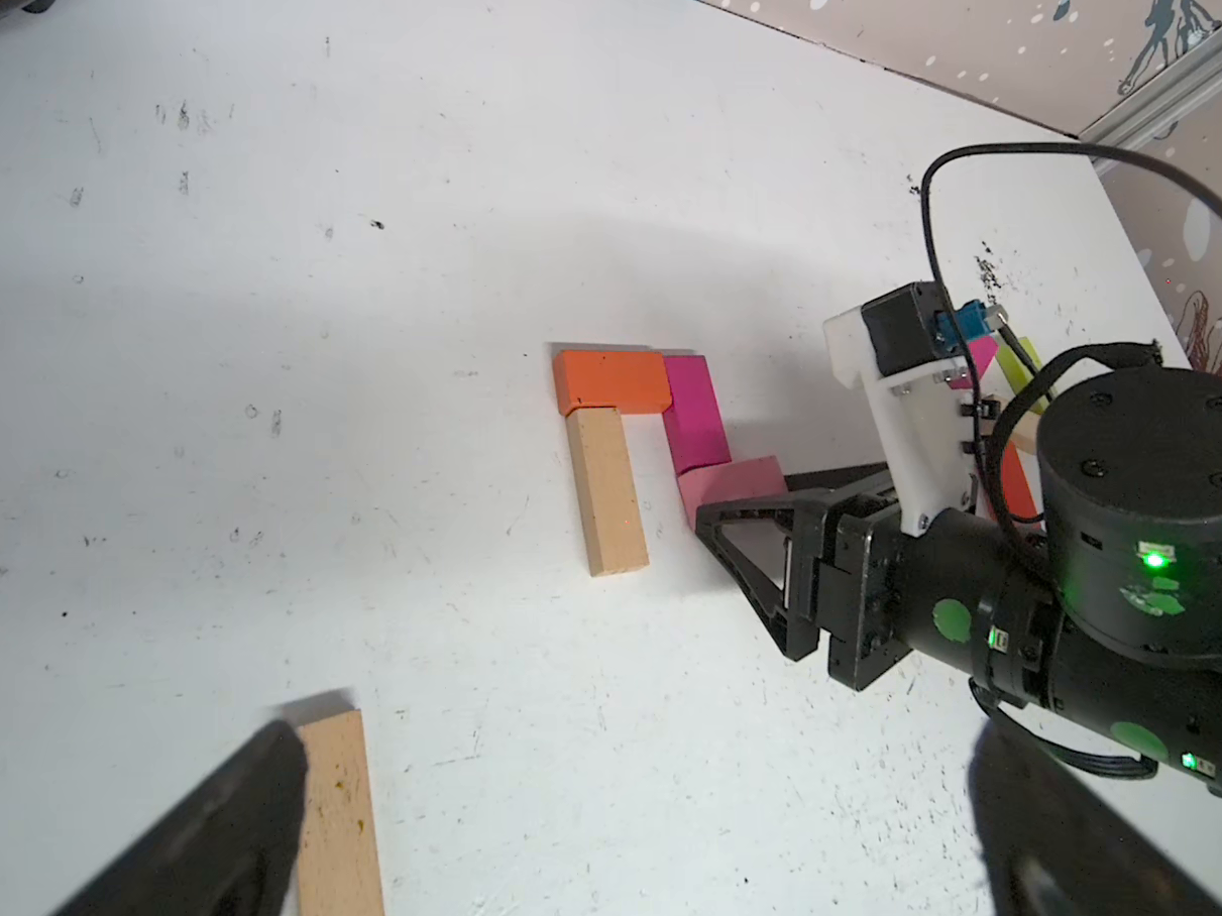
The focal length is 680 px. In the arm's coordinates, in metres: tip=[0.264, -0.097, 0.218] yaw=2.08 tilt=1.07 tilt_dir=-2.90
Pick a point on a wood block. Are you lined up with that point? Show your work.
Wood block: at (600, 458)
Spot straight below the gripper: (388, 779)
Error right in the picture: about 0.074 m
Error up in the picture: about 0.127 m
Picture right, in the arm's axes = (cos(yaw), sin(yaw)) = (cos(2.08), sin(2.08)) = (-0.487, 0.873)
Picture up, in the arm's axes = (-sin(yaw), cos(yaw)) = (-0.873, -0.487)
Move = error right * picture right + error up * picture up = 0.074 * (-0.487, 0.873) + 0.127 * (-0.873, -0.487) = (-0.147, 0.003) m
New position = tip + move = (0.264, -0.097) + (-0.147, 0.003) = (0.117, -0.094) m
Length of the move = sqrt((-0.147)^2 + 0.003^2) = 0.147 m
Lined up (within 0.02 m)? 0.147 >= 0.02, so no
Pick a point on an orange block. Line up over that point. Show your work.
Orange block: at (600, 378)
Spot straight below the gripper: (388, 779)
Error right in the picture: about 0.072 m
Error up in the picture: about 0.167 m
Picture right, in the arm's axes = (cos(yaw), sin(yaw)) = (cos(2.08), sin(2.08)) = (-0.487, 0.873)
Picture up, in the arm's axes = (-sin(yaw), cos(yaw)) = (-0.873, -0.487)
Move = error right * picture right + error up * picture up = 0.072 * (-0.487, 0.873) + 0.167 * (-0.873, -0.487) = (-0.181, -0.018) m
New position = tip + move = (0.264, -0.097) + (-0.181, -0.018) = (0.083, -0.115) m
Length of the move = sqrt((-0.181)^2 + (-0.018)^2) = 0.182 m
Lined up already (within 0.02 m)? 0.182 >= 0.02, so no
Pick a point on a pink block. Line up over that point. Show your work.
Pink block: at (694, 433)
Spot straight below the gripper: (388, 779)
Error right in the picture: about 0.128 m
Error up in the picture: about 0.151 m
Picture right, in the arm's axes = (cos(yaw), sin(yaw)) = (cos(2.08), sin(2.08)) = (-0.487, 0.873)
Picture up, in the arm's axes = (-sin(yaw), cos(yaw)) = (-0.873, -0.487)
Move = error right * picture right + error up * picture up = 0.128 * (-0.487, 0.873) + 0.151 * (-0.873, -0.487) = (-0.194, 0.038) m
New position = tip + move = (0.264, -0.097) + (-0.194, 0.038) = (0.070, -0.059) m
Length of the move = sqrt((-0.194)^2 + 0.038^2) = 0.198 m
Lined up already (within 0.02 m)? 0.198 >= 0.02, so no
